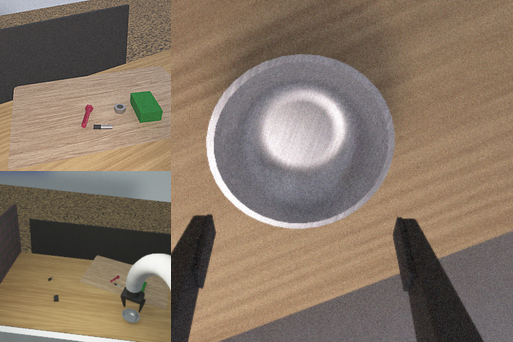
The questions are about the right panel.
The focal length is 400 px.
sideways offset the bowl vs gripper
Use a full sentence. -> The lateral shift required before the jaws line up with the bowl is 3 millimetres left.
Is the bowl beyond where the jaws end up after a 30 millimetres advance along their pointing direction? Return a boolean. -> True
